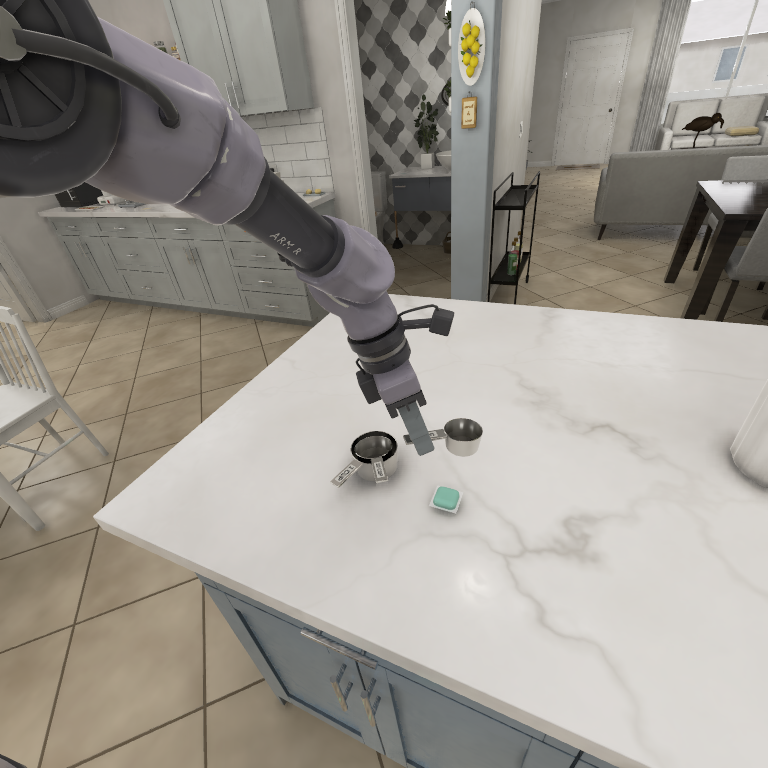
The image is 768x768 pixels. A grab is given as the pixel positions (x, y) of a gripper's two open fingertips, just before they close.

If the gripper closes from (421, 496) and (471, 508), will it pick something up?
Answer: Yes

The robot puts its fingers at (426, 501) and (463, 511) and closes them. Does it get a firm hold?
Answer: Yes

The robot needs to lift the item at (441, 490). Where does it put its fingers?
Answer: [[426, 498], [465, 508]]

